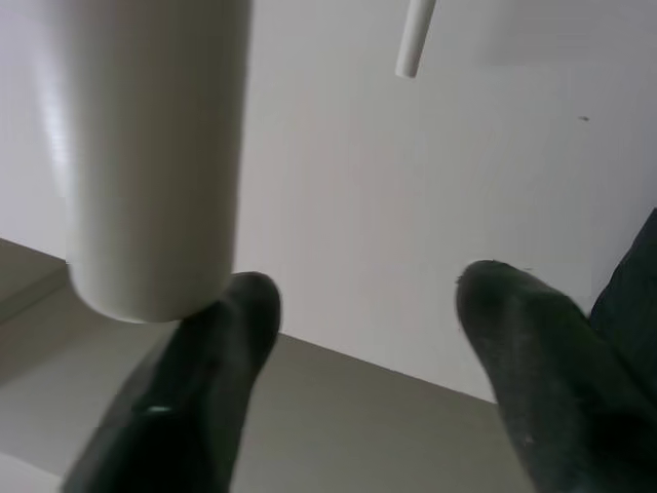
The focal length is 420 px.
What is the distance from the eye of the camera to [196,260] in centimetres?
6.7

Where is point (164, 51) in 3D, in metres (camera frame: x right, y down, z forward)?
(-0.026, -0.030, 0.065)

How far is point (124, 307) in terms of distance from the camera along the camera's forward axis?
2.57 inches

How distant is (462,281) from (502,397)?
0.092 feet

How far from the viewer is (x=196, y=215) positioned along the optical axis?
6.5 cm

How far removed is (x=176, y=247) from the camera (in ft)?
0.211

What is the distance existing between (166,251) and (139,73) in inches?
1.11

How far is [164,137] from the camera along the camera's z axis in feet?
0.220

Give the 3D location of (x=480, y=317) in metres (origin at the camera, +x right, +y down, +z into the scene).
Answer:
(0.033, 0.016, 0.092)

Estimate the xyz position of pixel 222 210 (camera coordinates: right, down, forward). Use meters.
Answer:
(-0.018, -0.006, 0.068)

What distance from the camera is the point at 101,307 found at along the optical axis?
0.066 metres

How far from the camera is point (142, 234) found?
63 mm

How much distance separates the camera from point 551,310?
0.240ft

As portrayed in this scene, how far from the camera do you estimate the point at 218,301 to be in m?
0.073
